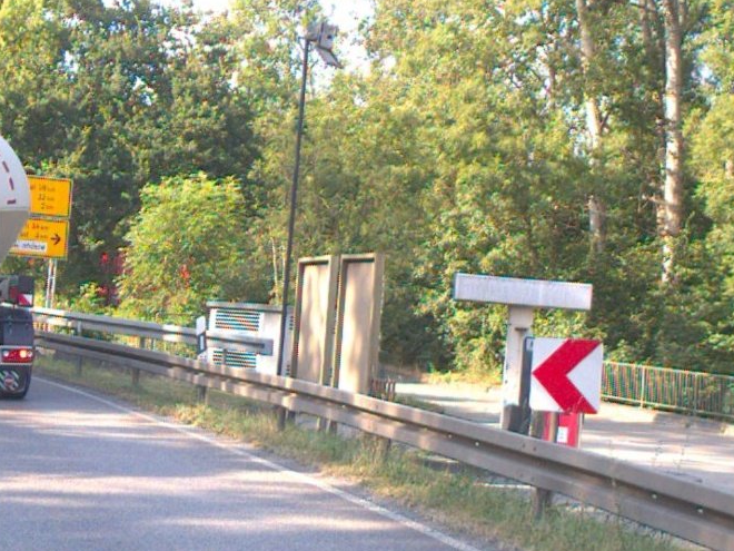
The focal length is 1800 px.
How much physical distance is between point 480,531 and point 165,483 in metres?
3.38

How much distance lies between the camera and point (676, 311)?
50.5m

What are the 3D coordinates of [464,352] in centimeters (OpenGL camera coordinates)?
(293, -223, -5559)

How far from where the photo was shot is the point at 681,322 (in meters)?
50.4

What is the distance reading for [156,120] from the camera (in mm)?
55314

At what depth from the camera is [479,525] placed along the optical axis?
1215cm

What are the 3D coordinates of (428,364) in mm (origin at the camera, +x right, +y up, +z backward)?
(1942, -2704, -57927)

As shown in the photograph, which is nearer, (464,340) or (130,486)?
(130,486)

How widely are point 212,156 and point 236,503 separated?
42088mm

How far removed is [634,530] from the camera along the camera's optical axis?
10.6m

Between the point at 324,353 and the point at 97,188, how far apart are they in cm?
3192

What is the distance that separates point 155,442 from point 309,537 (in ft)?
23.8

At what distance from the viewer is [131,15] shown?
5789cm

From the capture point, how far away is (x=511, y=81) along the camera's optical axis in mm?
53441

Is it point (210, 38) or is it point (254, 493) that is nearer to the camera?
point (254, 493)

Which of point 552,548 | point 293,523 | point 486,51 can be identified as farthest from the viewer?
point 486,51

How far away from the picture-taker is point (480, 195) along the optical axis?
48.0 metres

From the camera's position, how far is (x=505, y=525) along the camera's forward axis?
12132 millimetres

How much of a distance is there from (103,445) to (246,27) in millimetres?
41526

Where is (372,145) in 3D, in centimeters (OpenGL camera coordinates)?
(10, 269, -3933)

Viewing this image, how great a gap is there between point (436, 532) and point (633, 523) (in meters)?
1.81

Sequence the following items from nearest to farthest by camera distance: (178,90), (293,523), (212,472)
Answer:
(293,523) < (212,472) < (178,90)

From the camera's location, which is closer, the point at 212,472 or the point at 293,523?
the point at 293,523
